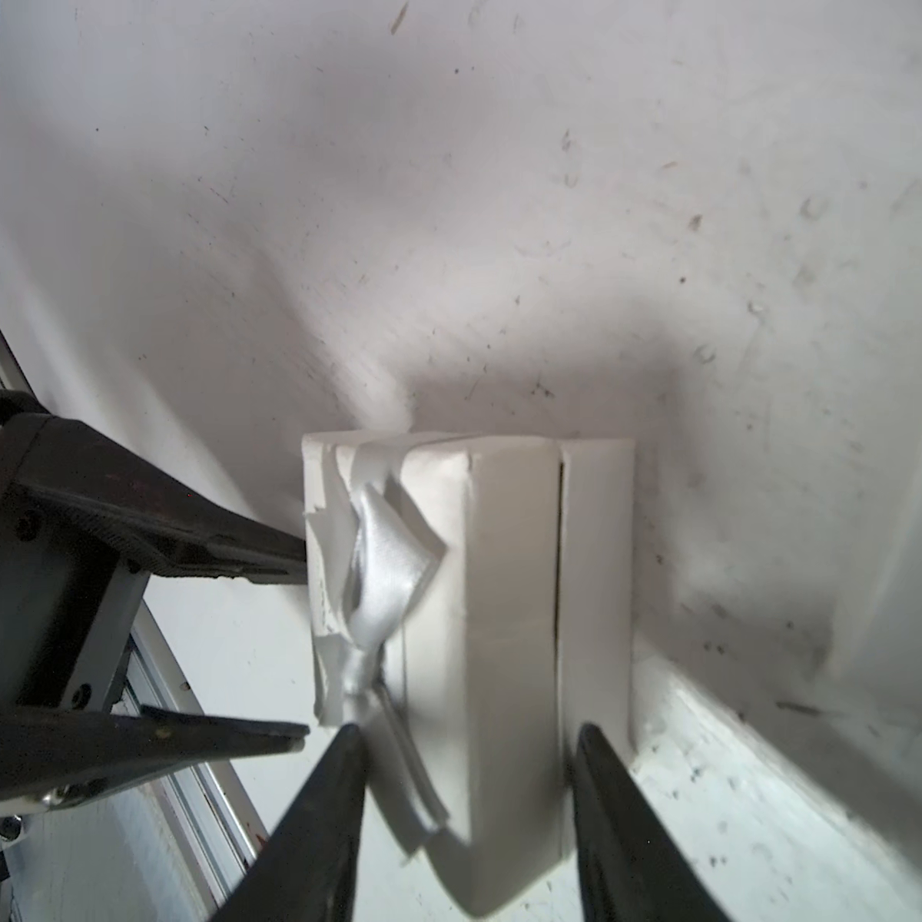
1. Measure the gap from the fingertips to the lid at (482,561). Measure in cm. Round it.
4 cm
